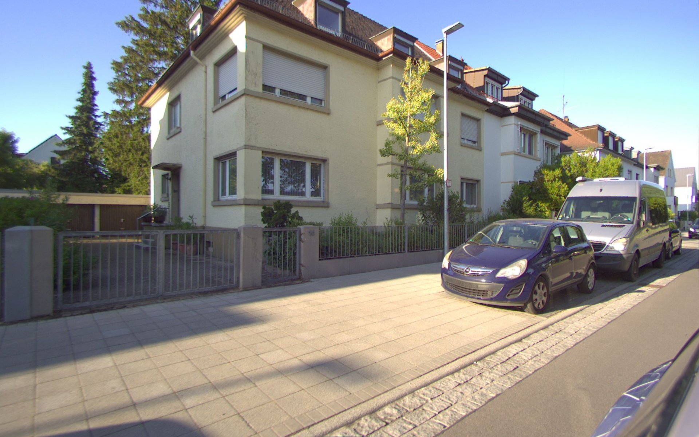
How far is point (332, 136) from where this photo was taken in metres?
12.2

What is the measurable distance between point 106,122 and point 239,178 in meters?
28.5

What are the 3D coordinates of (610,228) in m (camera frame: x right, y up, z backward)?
(6.53, -0.33, -8.88)

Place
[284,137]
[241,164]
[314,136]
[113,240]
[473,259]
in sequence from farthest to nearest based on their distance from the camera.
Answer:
1. [113,240]
2. [314,136]
3. [284,137]
4. [241,164]
5. [473,259]

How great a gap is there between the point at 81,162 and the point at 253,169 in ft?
118

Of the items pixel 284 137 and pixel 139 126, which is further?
pixel 139 126

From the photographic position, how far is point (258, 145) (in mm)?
10441

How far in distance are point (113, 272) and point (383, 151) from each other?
792 centimetres

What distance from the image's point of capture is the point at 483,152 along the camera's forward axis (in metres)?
18.7

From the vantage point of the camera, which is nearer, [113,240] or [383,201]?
[383,201]

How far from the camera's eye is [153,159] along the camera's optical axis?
18.1m

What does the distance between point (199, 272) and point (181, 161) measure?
7661 millimetres

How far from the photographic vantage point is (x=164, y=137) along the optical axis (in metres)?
16.6

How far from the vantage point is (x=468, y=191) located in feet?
61.3

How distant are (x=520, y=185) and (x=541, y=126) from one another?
5523mm

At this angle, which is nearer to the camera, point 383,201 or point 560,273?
point 560,273

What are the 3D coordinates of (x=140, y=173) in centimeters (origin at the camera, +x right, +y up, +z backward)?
(-1741, 333, -3081)

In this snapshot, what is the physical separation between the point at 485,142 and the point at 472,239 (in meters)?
13.3

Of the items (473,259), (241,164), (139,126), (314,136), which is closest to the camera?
(473,259)

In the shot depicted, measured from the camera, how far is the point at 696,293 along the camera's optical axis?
24.0 feet

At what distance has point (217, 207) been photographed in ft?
38.5

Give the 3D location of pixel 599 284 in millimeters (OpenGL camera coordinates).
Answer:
(5737, -1522, -8142)

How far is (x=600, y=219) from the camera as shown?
933cm
